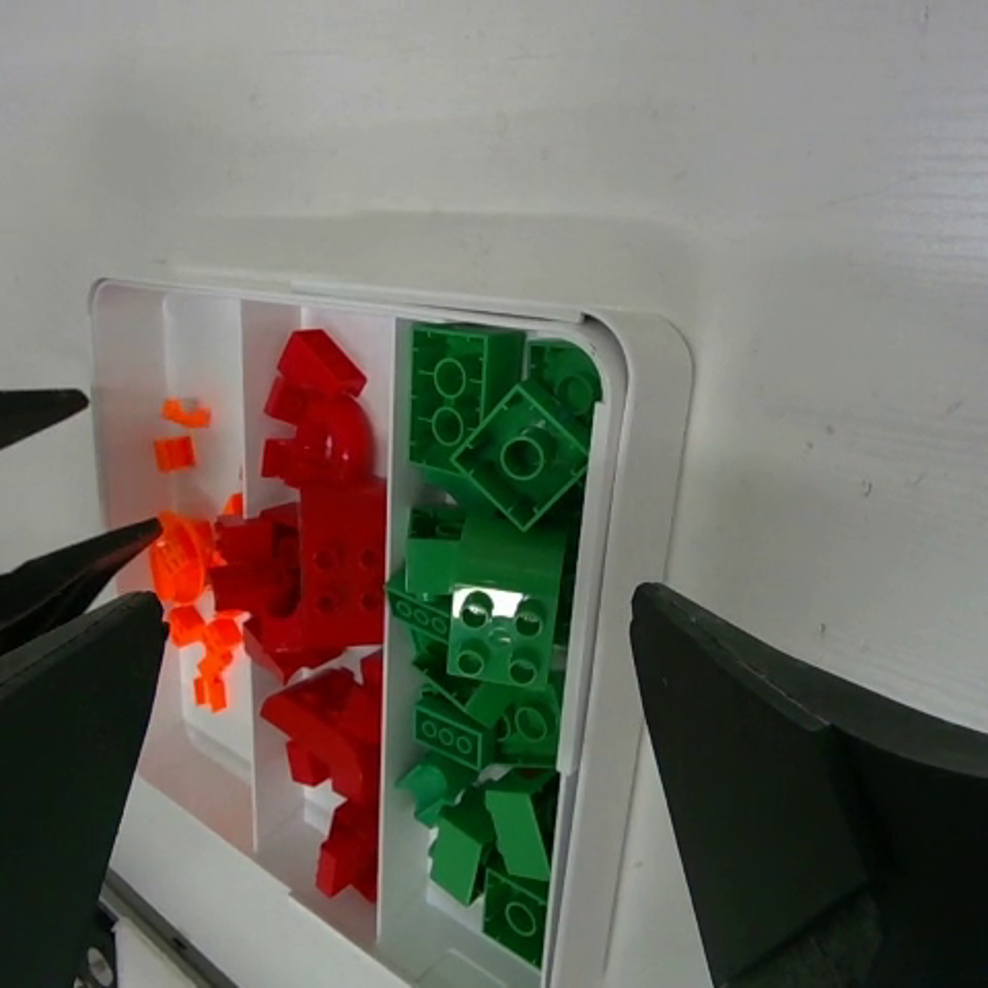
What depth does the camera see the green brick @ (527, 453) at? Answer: 0.244 meters
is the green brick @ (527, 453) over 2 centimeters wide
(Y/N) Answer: Y
